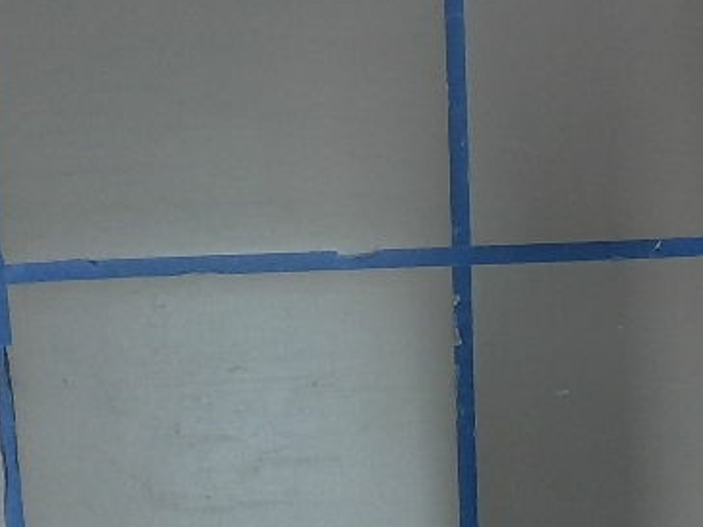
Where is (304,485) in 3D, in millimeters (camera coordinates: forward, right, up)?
(478, -25, -119)

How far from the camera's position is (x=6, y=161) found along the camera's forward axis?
1.565 ft

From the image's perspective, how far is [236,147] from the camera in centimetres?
46.8

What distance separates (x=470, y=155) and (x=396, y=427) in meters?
0.15

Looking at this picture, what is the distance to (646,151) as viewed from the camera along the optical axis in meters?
0.45

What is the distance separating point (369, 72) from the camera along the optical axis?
0.46 meters

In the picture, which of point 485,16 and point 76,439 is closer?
point 485,16

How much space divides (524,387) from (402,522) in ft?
0.32

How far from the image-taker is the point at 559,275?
460 millimetres

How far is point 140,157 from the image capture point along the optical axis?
1.549ft

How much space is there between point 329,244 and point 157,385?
11.8 centimetres

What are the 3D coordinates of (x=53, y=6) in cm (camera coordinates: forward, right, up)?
(47.0, -15.0, 13.0)

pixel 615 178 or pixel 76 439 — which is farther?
pixel 76 439

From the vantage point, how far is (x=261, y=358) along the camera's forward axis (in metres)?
0.47

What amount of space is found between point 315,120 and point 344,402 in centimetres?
14.8

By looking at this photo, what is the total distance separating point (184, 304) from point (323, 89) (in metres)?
0.13

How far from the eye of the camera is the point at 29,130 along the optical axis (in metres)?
0.47

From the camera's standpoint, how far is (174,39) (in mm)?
467

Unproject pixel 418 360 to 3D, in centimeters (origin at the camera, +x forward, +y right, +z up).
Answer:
(46.9, 3.5, -5.1)

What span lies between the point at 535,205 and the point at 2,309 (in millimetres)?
283
